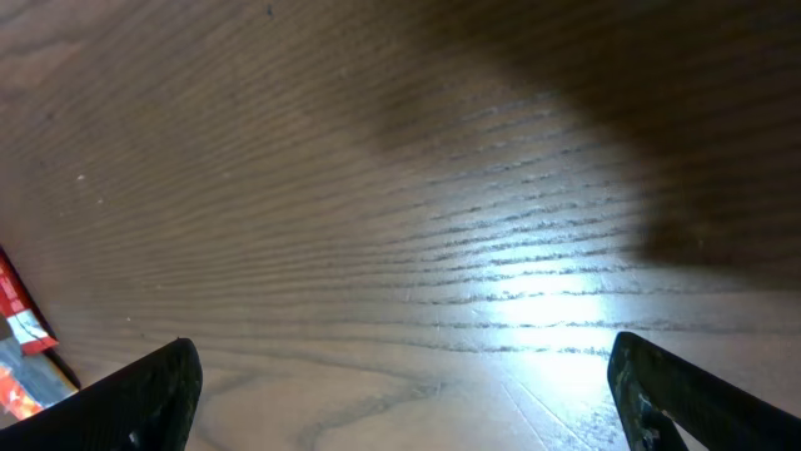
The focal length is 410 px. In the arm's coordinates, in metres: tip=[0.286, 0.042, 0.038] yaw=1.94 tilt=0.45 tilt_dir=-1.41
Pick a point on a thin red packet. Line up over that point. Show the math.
Thin red packet: at (31, 336)
Where the gripper would land: (463, 278)
Error right in the image ≈ -0.342 m
Error up in the image ≈ -0.125 m
Image right, in the arm's axes = (cos(yaw), sin(yaw)) = (cos(1.94), sin(1.94)) = (-0.361, 0.933)
Image up, in the arm's axes = (-sin(yaw), cos(yaw)) = (-0.933, -0.361)
Move = error right × image right + error up × image up = -0.342 × (-0.361, 0.933) + (-0.125) × (-0.933, -0.361) = (0.240, -0.274) m
Goal = tip + move = (0.286, 0.042) + (0.240, -0.274) = (0.526, -0.232) m
Distance to move = √(0.240² + (-0.274)²) = 0.364 m
Already lined up (within 0.02 m)? 0.364 ≥ 0.02, so no
